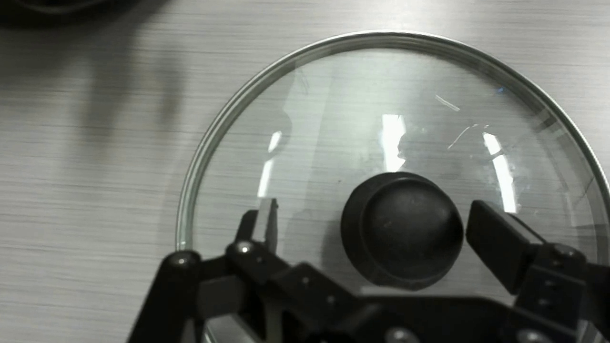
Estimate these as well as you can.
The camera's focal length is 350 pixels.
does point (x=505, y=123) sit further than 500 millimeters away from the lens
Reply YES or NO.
NO
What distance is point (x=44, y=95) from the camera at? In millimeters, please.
246 millimeters
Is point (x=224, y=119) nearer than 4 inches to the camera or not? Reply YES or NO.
NO
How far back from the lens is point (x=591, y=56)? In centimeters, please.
23.2 centimeters
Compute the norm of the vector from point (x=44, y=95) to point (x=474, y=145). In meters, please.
0.295 meters
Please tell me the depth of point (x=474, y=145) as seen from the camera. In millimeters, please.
225 millimeters
